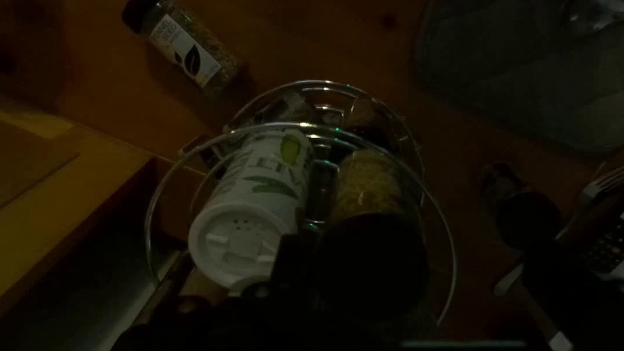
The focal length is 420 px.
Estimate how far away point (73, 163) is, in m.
0.350
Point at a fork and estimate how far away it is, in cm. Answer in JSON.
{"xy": [623, 174], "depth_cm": 38.5}
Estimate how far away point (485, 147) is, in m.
0.386
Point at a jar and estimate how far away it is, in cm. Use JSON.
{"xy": [158, 18], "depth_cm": 31.1}
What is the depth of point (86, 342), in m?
0.346
